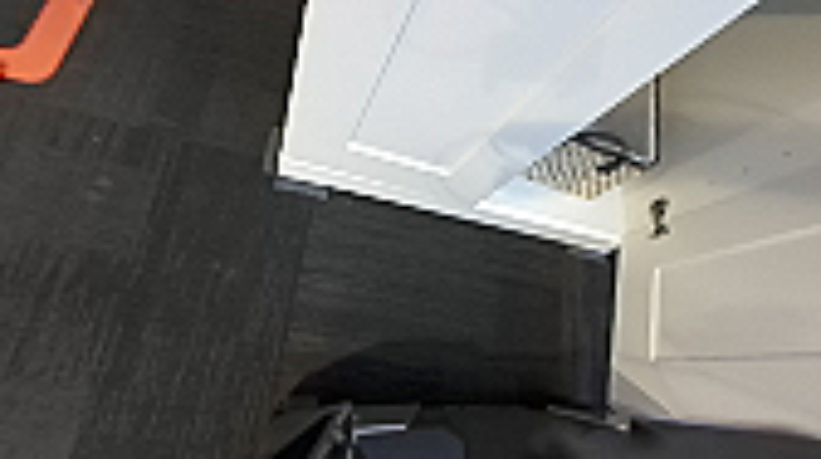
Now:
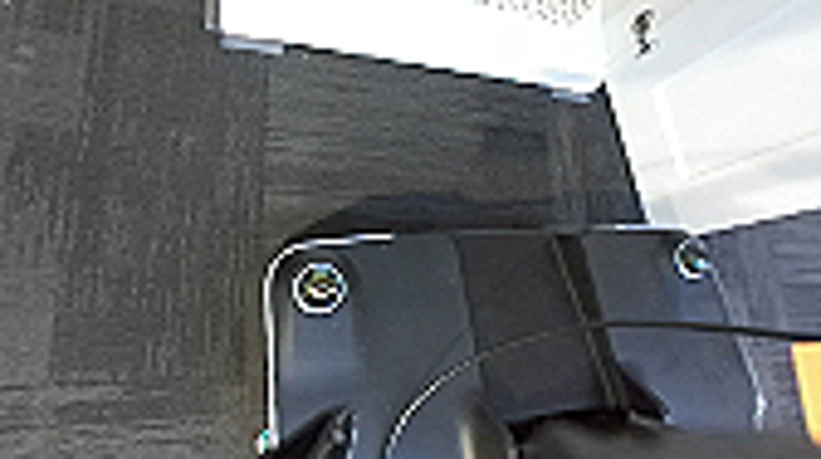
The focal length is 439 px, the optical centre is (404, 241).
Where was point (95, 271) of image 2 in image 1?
[121, 396]
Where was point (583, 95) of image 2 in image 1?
[599, 255]
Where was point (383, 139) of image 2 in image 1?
[407, 285]
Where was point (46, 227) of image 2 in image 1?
[87, 348]
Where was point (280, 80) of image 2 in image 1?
[321, 222]
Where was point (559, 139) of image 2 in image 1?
[572, 295]
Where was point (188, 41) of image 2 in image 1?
[245, 181]
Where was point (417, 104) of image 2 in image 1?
[442, 254]
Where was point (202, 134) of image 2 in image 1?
[243, 269]
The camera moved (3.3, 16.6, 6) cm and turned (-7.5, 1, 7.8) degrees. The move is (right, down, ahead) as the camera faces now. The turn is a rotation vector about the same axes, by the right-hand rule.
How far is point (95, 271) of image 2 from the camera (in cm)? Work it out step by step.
Match in image 1: (121, 396)
Lens distortion: small
With the camera's turn undone = (121, 396) rotated by (7.5, -1, -7.8) degrees = (141, 371)
Disparity in y = 371 - 271 = 100 px
Pixels from centre = 371 - 241 = 130 px
Depth = (focal length · move down - pixels from centre · move ahead) / disparity = (439 · 16.6 - 130 · 6) / 100 = (7287.4 - 780) / 100 = 6507.4 / 100 = 65.1 cm
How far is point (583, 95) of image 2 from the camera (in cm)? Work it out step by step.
Match in image 1: (599, 255)
Lens distortion: small
With the camera's turn undone = (599, 255) rotated by (7.5, -1, -7.8) degrees = (588, 171)
Disparity in y = 171 - 95 = 76 px
Pixels from centre = 171 - 241 = -70 px
Depth = (focal length · move down - pixels from centre · move ahead) / disparity = (439 · 16.6 - (-70) · 6) / 76 = (7287.4 - (-420)) / 76 = 7707.4 / 76 = 101.4 cm
